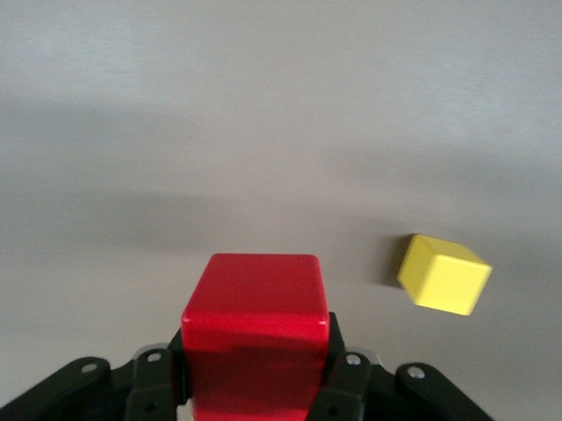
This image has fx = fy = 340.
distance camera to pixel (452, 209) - 31.8 cm
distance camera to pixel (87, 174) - 31.4 cm
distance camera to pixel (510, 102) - 28.8 cm
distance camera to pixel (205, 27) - 27.6 cm
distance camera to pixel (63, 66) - 28.7 cm
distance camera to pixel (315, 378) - 11.7 cm
